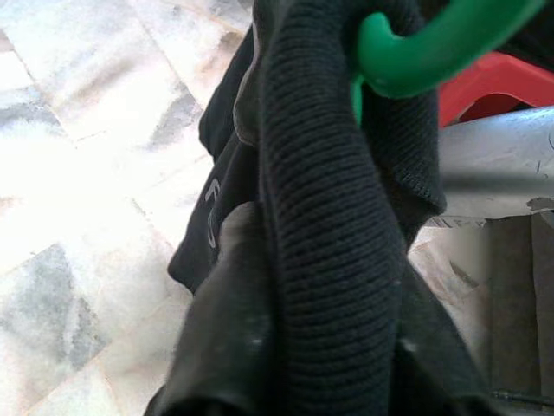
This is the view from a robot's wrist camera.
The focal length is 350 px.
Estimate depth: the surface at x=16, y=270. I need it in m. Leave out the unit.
0.688
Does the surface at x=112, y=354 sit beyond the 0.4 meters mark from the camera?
yes
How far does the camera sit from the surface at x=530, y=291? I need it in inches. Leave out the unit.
35.4
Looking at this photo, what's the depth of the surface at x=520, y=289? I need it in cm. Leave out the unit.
90.7
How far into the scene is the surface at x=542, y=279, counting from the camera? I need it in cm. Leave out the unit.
88.2
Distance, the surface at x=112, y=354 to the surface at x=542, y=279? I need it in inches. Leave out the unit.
40.8
